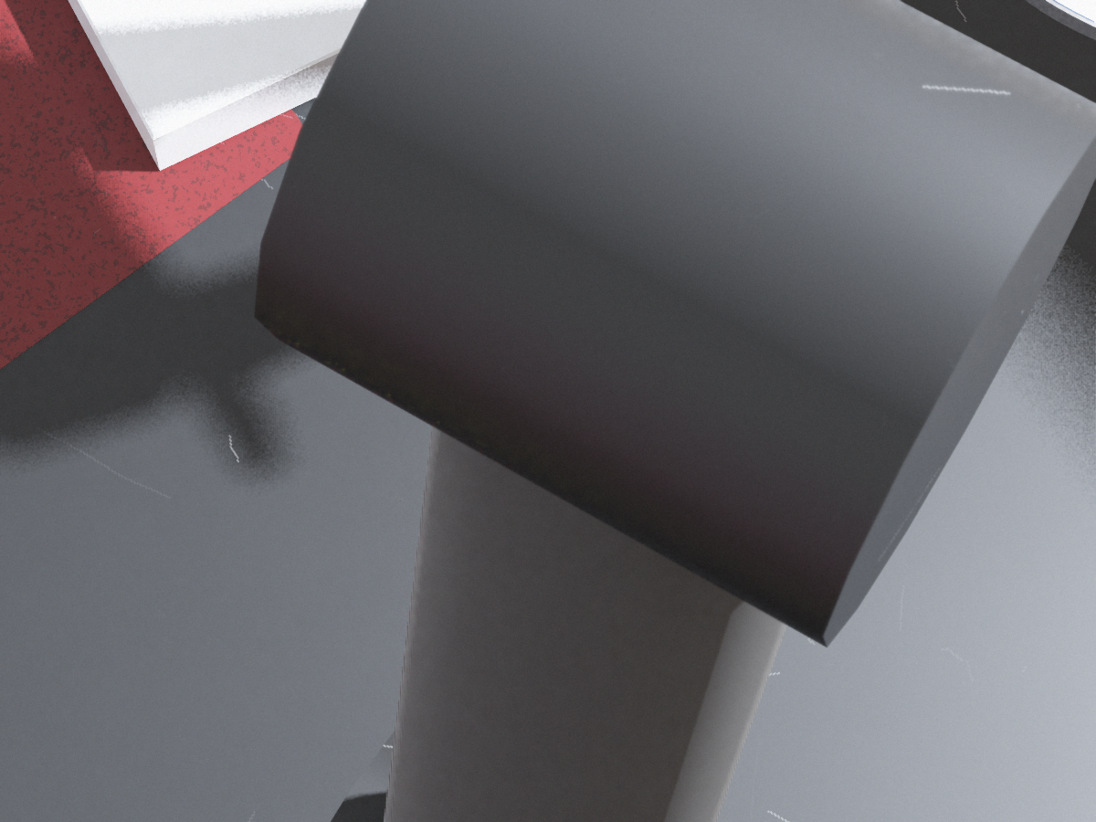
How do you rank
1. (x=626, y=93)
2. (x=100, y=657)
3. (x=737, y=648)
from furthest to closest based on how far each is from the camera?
(x=100, y=657) → (x=737, y=648) → (x=626, y=93)

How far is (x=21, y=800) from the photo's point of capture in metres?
0.973

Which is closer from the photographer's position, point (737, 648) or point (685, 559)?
point (685, 559)

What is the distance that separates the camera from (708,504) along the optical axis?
473 millimetres

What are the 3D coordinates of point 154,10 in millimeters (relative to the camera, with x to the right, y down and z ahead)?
(-117, -119, 1032)

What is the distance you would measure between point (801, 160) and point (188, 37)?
1.934ft

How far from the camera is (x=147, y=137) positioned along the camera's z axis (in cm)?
102.8

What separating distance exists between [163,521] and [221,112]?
123 mm

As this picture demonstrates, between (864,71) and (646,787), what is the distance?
184mm

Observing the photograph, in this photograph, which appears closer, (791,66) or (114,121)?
(791,66)

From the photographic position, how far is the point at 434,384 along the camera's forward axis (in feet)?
1.597

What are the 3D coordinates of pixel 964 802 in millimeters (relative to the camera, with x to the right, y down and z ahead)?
(117, 110, 976)

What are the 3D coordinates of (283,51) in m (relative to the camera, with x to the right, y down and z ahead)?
(-0.078, -0.106, 1.028)

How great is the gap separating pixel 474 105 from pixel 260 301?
1.93 inches

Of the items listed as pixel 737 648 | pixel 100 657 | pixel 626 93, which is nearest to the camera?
pixel 626 93

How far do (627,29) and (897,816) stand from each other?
0.539 metres

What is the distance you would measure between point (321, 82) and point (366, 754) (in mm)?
205

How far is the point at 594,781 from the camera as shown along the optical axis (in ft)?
1.990

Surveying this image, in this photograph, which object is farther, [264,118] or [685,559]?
[264,118]

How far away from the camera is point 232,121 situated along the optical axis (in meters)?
1.034

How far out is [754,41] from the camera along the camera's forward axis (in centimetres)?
46.9

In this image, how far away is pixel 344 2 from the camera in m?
1.034

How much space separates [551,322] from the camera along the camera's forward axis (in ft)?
1.539
